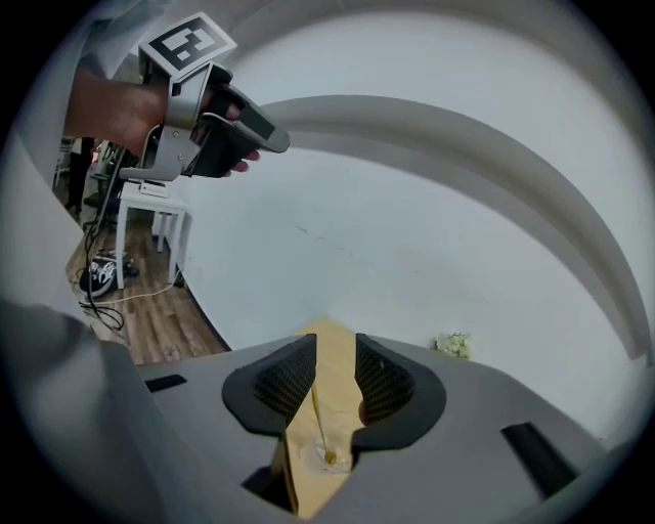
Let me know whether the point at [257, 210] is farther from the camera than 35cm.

Yes

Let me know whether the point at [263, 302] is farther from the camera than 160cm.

No

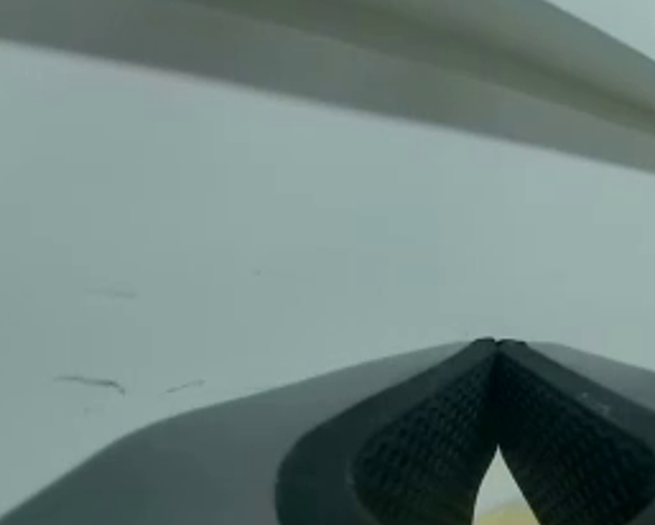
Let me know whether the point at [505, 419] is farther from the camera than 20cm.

No

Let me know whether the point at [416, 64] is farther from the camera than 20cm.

Yes

